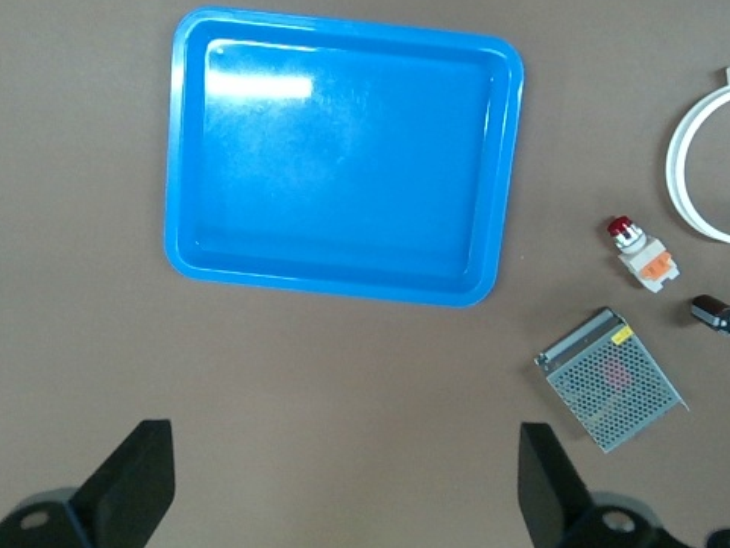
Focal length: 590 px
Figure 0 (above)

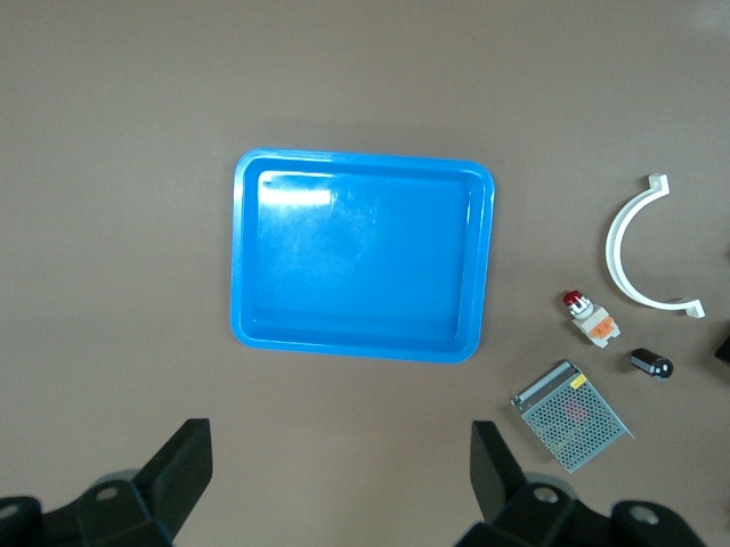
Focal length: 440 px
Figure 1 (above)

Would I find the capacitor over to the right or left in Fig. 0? right
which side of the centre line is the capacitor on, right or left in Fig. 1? right
